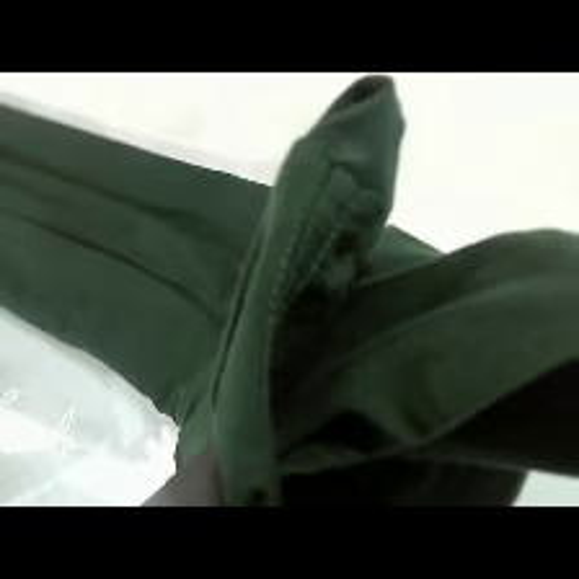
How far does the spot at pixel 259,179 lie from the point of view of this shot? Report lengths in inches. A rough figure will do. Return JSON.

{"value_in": 15}

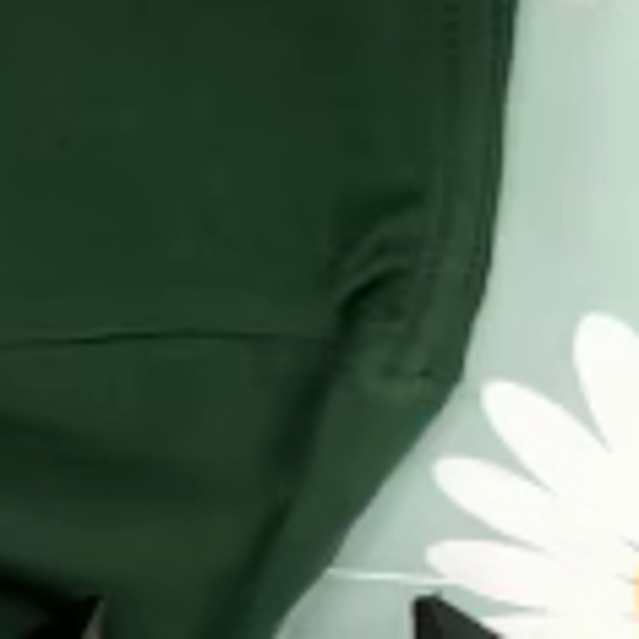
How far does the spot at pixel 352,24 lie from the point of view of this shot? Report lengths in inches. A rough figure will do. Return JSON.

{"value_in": 8}

